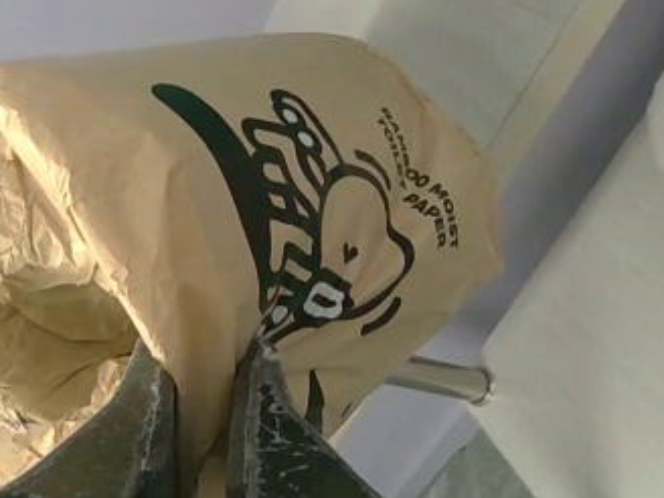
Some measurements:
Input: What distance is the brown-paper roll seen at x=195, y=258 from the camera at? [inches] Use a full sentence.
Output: The brown-paper roll seen at x=195, y=258 appears at a camera distance of 4.6 in.
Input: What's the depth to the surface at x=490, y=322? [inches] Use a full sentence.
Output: From the viewpoint of this photo, the surface at x=490, y=322 is 25.4 in away.
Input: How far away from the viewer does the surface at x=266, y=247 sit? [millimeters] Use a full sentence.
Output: The distance from the camera to the surface at x=266, y=247 is 131 mm.
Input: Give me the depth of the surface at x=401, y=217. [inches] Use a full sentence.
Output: The camera is separated from the surface at x=401, y=217 by 6.5 in.
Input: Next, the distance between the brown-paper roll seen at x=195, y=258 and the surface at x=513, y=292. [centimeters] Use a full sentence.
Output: Measured point to point, the brown-paper roll seen at x=195, y=258 and the surface at x=513, y=292 are 54.6 cm apart.
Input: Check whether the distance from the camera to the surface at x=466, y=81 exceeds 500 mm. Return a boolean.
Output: false
